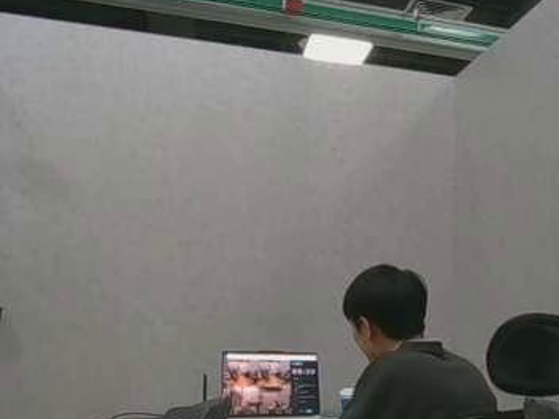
I need to know: is point (227, 202) over 4 m from the camera?
No.

how far is it point (150, 216) to point (188, 5)
(Unit: m)
Approx. 2.35 m.

Distance of point (502, 53) relative to point (224, 215) in m?
Approx. 1.20 m.

Need to know the nearer one: point (188, 5) or point (150, 216).
Point (150, 216).

Point (332, 254) — depth in m?
Approx. 2.46 m.

Not the pixel distance, the real one: how far is point (332, 254) from point (162, 322) in m?
Approx. 0.70 m.

Range to point (162, 322) in m?
Approx. 2.31 m.

What's the range from the camera to point (502, 53) in m?
Approx. 2.26 m.

